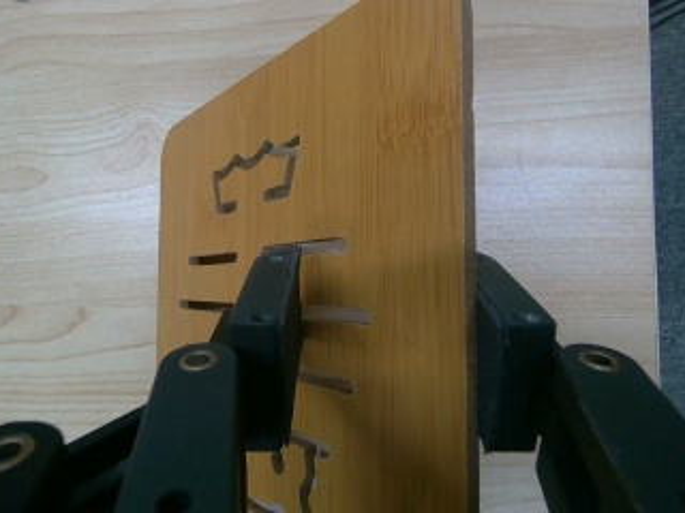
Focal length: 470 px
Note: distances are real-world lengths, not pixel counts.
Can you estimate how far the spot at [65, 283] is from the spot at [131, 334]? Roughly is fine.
0.04 metres
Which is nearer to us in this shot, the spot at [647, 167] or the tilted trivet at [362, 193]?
The tilted trivet at [362, 193]
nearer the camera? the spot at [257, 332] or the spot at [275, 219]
The spot at [257, 332]
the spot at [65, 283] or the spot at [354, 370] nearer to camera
The spot at [354, 370]
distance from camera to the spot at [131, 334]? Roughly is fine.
0.18 metres
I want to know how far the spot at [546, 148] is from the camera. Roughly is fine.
0.16 metres
